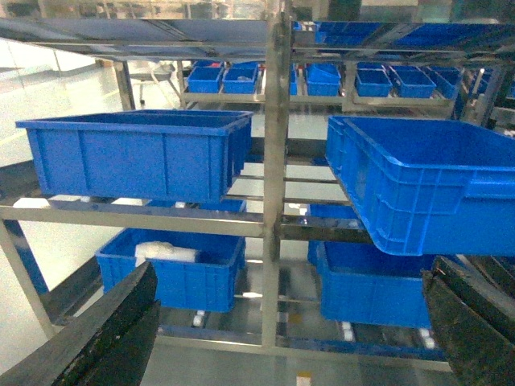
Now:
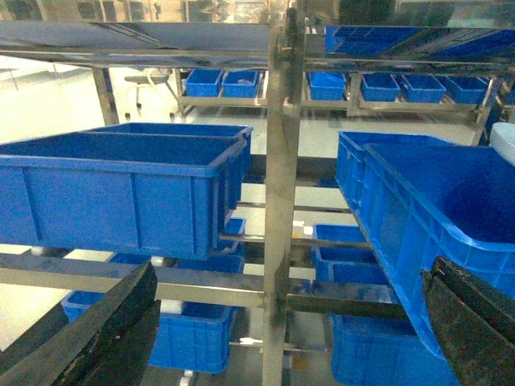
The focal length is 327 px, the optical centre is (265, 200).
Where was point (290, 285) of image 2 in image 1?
[285, 218]
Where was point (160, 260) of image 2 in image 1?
[182, 205]
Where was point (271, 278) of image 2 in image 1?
[269, 211]
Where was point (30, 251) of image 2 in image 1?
[80, 199]
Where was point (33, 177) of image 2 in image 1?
[86, 139]
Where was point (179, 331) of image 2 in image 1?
[193, 276]
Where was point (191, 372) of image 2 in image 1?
[202, 312]
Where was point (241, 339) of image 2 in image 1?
[244, 293]
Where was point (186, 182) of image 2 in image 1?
[204, 140]
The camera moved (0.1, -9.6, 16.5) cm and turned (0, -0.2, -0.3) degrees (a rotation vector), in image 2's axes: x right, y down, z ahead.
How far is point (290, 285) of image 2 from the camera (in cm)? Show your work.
In image 1: (285, 218)
Lens distortion: small
Without the rotation = (285, 218) rotated by (0, 0.2, 0.3) degrees = (286, 218)
Shift in y = 218 - 285 = -67 px
Pixels from centre = 218 - 200 = 18 px
Depth = (focal length · move down - pixels from centre · move ahead) / shift = (327 · (-9.6) - 18 · 16.5) / (-67) = (-3139.2 - 297) / (-67) = -3436.2 / (-67) = 51.3 cm
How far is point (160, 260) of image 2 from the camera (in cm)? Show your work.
In image 1: (182, 205)
Lens distortion: small
Without the rotation = (182, 205) rotated by (0, 0.2, 0.3) degrees = (183, 205)
Shift in y = 205 - 260 = -55 px
Pixels from centre = 205 - 200 = 5 px
Depth = (focal length · move down - pixels from centre · move ahead) / shift = (327 · (-9.6) - 5 · 16.5) / (-55) = (-3139.2 - 82.5) / (-55) = -3221.7 / (-55) = 58.6 cm
